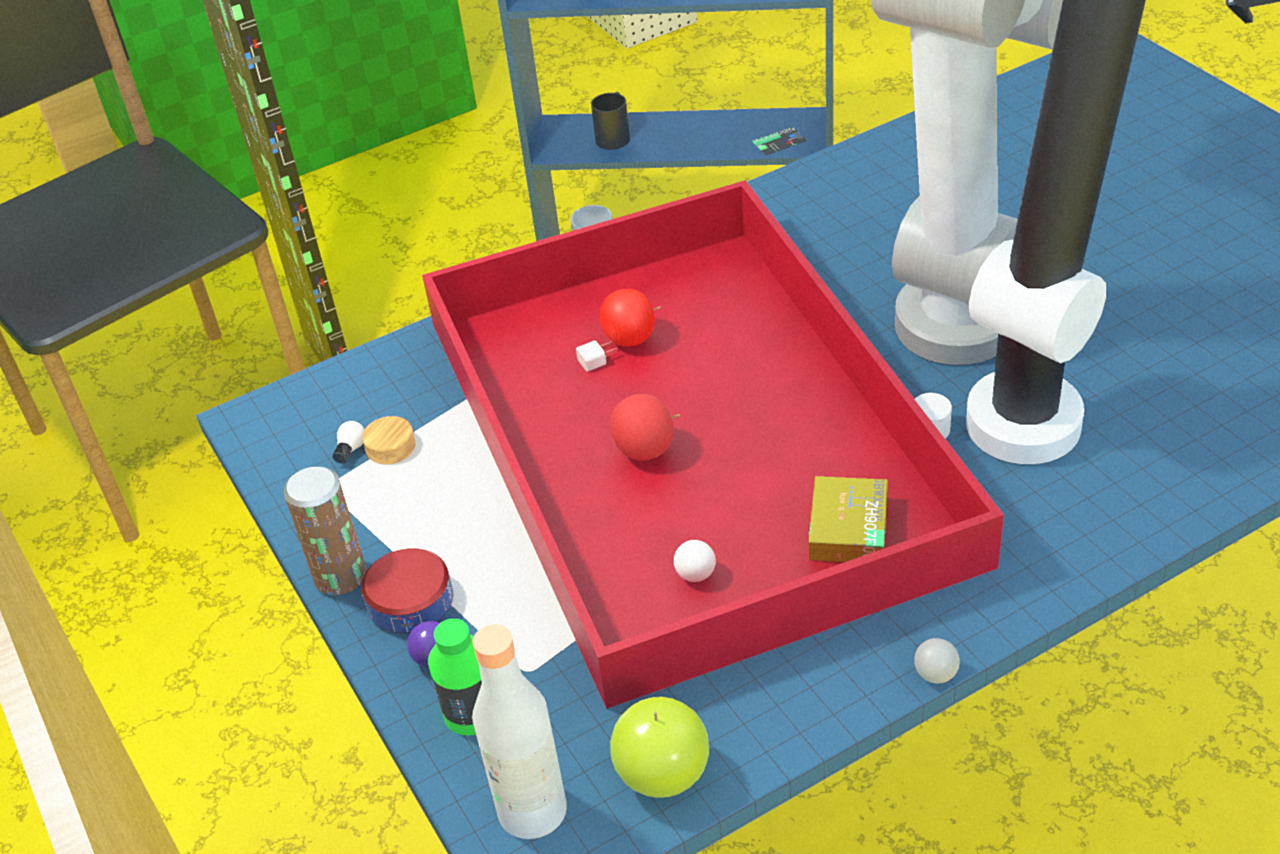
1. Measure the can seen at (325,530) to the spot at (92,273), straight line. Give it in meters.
1.3 m
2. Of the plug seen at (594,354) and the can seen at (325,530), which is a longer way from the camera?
That would be the plug.
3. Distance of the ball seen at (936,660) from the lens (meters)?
It's about 1.4 m away.
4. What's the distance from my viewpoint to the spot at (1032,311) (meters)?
It's 1.5 m away.
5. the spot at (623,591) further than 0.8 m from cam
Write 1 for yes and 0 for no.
1
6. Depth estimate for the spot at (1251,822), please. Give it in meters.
About 2.2 m from the camera.
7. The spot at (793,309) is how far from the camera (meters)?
1.8 m or so.
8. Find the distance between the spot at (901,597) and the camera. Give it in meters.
Roughly 1.5 m.
